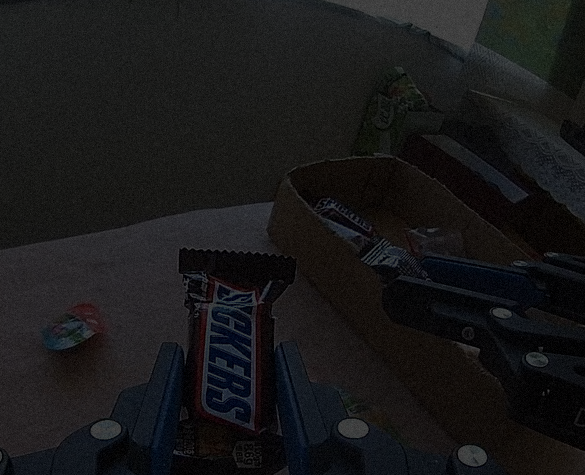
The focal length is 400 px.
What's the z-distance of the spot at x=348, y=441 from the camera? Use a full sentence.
In camera coordinates, the spot at x=348, y=441 has a depth of 3.0 inches.
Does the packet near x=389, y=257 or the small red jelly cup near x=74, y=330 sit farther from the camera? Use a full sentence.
Comparing how far the packet near x=389, y=257 and the small red jelly cup near x=74, y=330 are from the camera, the farther is the small red jelly cup.
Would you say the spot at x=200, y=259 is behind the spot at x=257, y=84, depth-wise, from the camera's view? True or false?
false
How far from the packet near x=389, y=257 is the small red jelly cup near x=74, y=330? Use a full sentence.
The packet near x=389, y=257 lies at a distance from the small red jelly cup near x=74, y=330 of about 6.9 inches.
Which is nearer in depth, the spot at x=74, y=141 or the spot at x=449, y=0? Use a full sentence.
Depth-wise, of the spot at x=74, y=141 and the spot at x=449, y=0, the nearer is the spot at x=74, y=141.
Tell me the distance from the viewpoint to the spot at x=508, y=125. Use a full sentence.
The distance from the camera to the spot at x=508, y=125 is 43.7 inches.
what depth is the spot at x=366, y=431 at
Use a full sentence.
Measured from the camera, the spot at x=366, y=431 is 3.1 inches away.
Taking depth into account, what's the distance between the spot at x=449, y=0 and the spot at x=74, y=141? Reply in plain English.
Straight-line distance, the spot at x=449, y=0 to the spot at x=74, y=141: 87.5 inches.
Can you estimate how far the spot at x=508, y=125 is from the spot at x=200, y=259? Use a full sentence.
distance from the spot at x=200, y=259 to the spot at x=508, y=125 is roughly 50.0 inches
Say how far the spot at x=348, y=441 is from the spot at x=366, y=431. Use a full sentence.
Taking depth into account, the spot at x=348, y=441 and the spot at x=366, y=431 are 0.2 inches apart.
